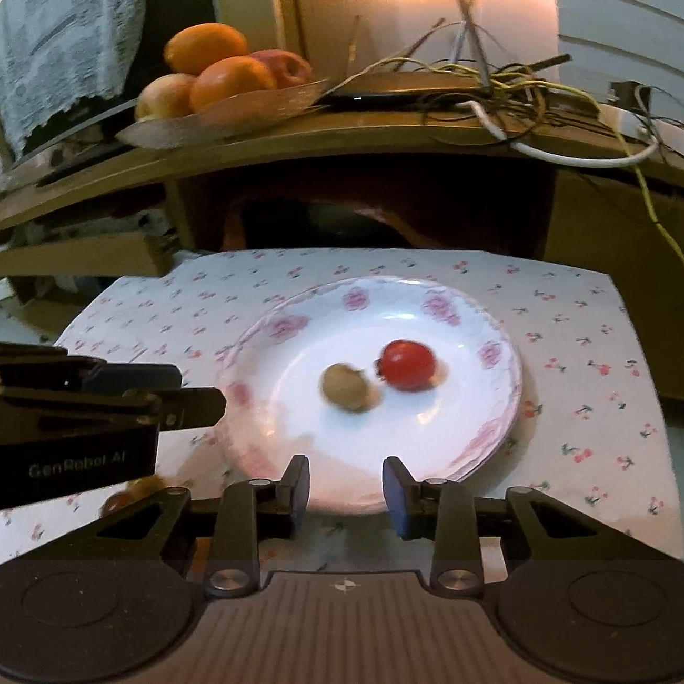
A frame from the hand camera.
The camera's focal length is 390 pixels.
Putting the red fruit @ (406, 364) into the spot the orange fruit @ (231, 77) currently occupies means moving it which way in the image, right or left?
Left.
In a mirrored copy of this image, which would be further left, the orange fruit @ (231, 77) or the red fruit @ (406, 364)?
The red fruit.
